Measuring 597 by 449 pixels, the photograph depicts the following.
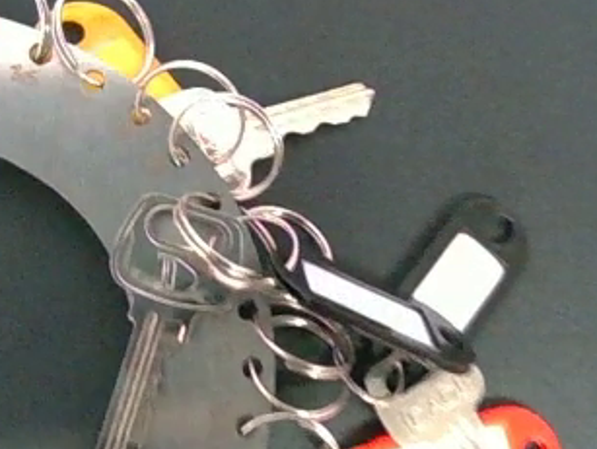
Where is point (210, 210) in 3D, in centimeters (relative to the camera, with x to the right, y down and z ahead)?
(-1.7, -0.3, 14.9)

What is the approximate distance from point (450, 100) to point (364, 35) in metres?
0.03

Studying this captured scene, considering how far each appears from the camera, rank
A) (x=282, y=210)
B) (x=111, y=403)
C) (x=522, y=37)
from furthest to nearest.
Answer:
(x=522, y=37) → (x=282, y=210) → (x=111, y=403)

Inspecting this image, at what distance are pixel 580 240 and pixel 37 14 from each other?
0.13 meters

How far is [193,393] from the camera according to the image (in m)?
0.15

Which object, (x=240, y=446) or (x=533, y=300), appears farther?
(x=533, y=300)

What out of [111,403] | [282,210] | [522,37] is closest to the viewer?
[111,403]

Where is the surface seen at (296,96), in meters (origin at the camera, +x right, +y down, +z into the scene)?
(0.000, -0.028, 0.171)

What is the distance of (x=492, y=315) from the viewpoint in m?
0.17

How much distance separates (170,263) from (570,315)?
9.3 cm

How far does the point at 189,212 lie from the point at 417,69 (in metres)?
0.07

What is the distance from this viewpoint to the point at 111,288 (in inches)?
6.18

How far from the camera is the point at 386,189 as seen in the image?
17.1 centimetres

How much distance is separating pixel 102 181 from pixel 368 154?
0.193ft

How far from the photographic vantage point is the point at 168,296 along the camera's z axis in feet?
0.48

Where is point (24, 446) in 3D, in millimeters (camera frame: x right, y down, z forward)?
(-53, 43, 149)

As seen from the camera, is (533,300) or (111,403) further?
(533,300)

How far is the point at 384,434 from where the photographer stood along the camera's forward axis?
160 mm

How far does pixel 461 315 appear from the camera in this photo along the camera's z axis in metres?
0.17

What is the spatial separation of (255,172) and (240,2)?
39mm

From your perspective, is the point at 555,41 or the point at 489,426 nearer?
the point at 489,426

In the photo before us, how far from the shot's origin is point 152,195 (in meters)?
0.15

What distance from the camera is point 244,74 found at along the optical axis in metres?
0.17
